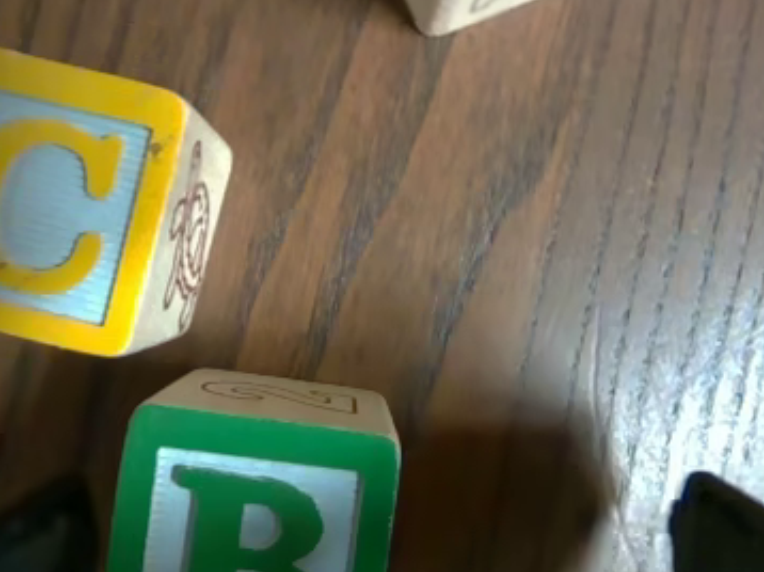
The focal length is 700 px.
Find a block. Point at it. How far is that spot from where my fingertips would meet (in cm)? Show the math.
Where the fingertips would meet: pixel (371, 514), depth ≈ 9.5 cm
Block: pixel (43, 233), depth ≈ 7.5 cm
Ahead = object depth − fingertip depth = 7.5 − 9.5 = -2.0 cm
Right of the fingertips ≈ -3.5 cm
Down from the fingertips ≈ -3.8 cm
Total distance = √(ahead² + right² + down²) = √((-2.0)² + (-3.5)² + (-3.8)²) = 5.5 cm
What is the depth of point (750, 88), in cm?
11.0
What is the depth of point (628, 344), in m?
0.11
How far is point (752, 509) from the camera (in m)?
0.08
